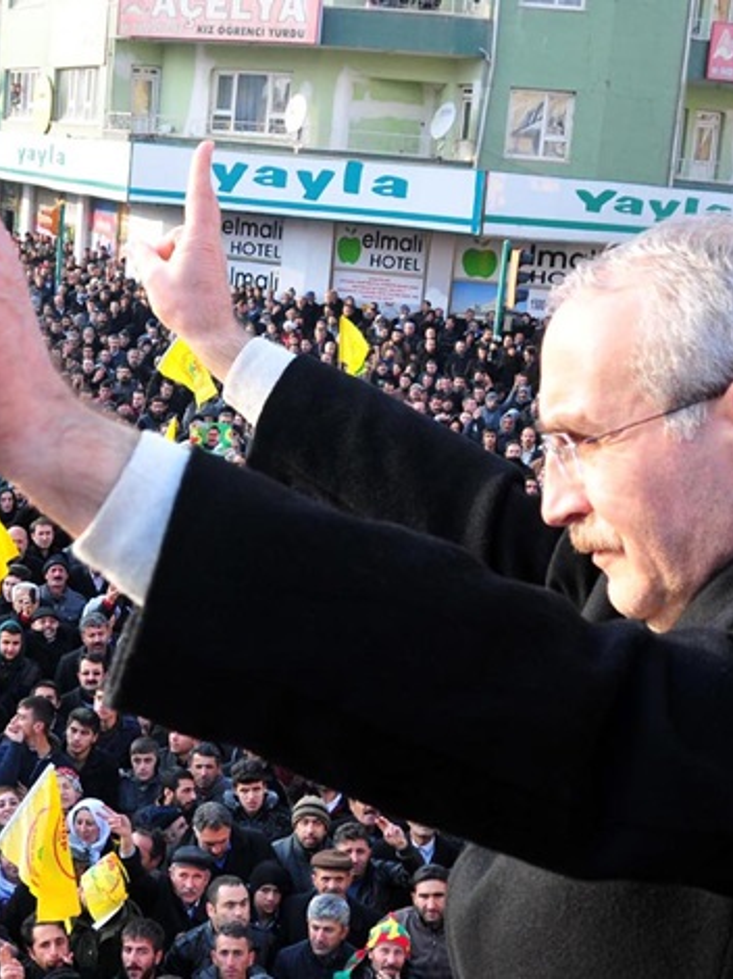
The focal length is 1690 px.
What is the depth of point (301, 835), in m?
7.496
